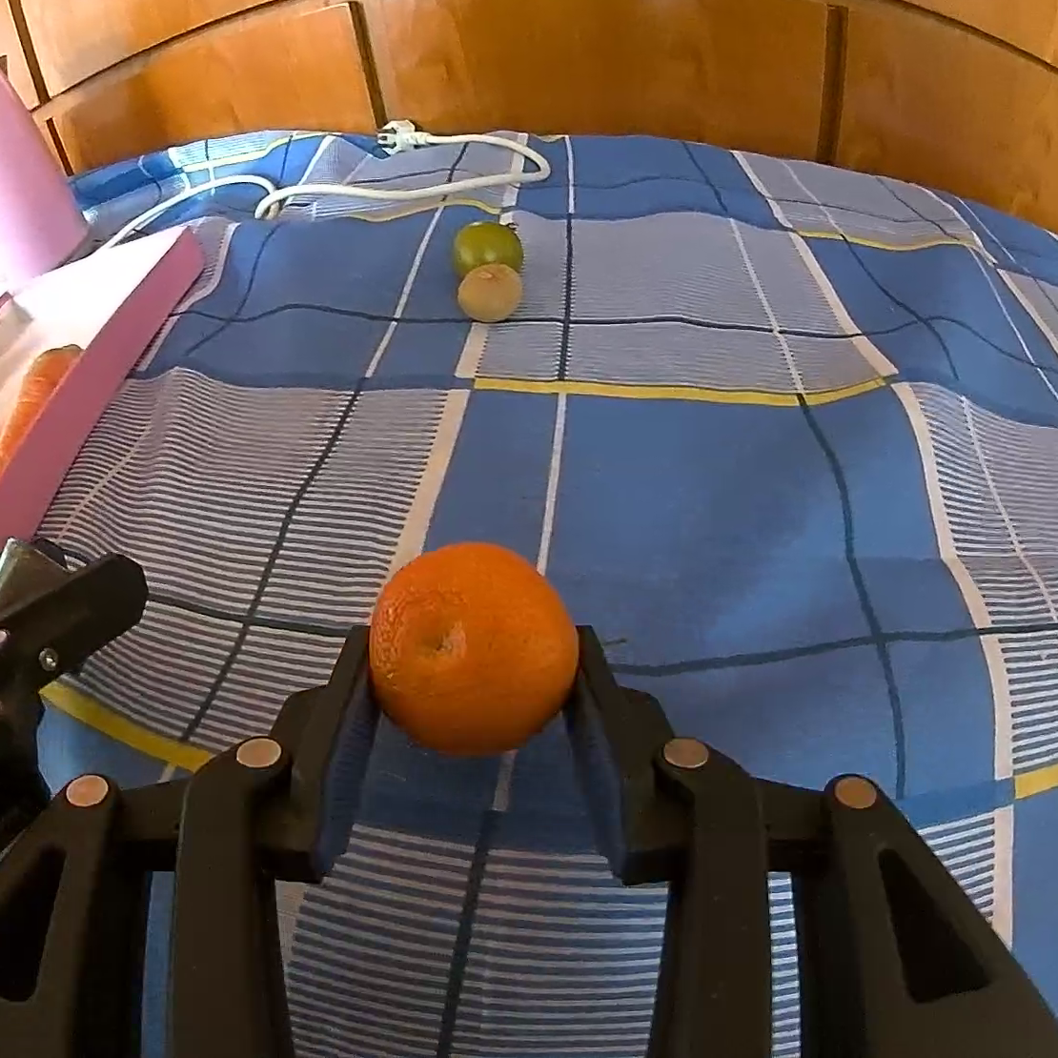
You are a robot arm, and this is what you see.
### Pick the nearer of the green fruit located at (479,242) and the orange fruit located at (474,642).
the orange fruit

